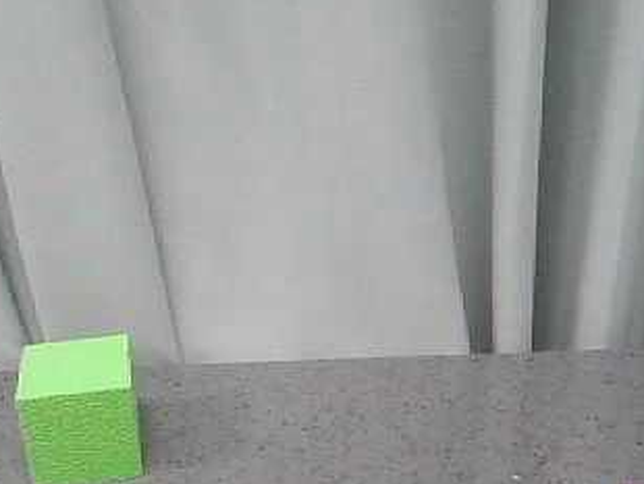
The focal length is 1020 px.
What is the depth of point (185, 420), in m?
0.63
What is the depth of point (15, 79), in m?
0.59
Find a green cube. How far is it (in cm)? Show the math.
Pixel: (77, 393)
Edge pixels: (69, 342), (85, 482)
Apparent size = sqrt((85 - 69)**2 + (482 - 342)**2) = 141 px
Physical size ~ 8.1 cm
Depth = focal length * physical size / apparent size = 1020 * 8.1 / 141 = 58.6 cm
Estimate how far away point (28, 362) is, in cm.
57.4
